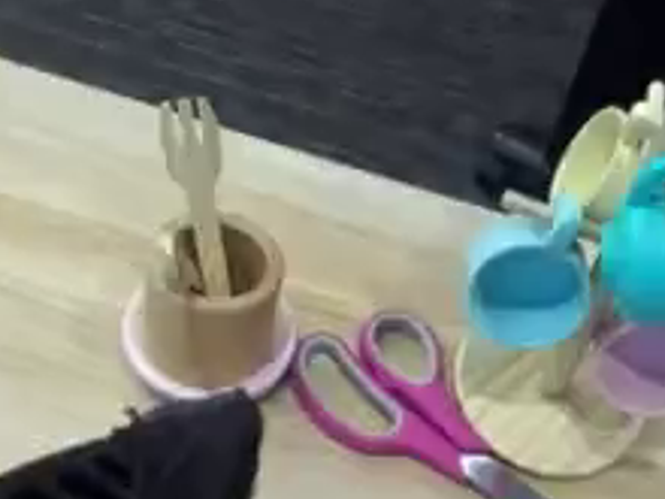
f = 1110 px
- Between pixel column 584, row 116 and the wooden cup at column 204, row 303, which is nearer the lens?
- the wooden cup at column 204, row 303
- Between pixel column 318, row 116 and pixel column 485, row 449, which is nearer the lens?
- pixel column 485, row 449
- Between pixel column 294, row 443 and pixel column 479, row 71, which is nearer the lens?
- pixel column 294, row 443
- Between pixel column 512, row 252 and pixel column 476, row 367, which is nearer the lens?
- pixel column 512, row 252
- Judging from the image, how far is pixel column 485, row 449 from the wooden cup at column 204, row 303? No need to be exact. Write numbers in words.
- one hundred forty-eight millimetres
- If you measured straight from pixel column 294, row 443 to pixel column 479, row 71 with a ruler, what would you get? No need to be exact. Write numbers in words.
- one thousand four hundred fifty-four millimetres
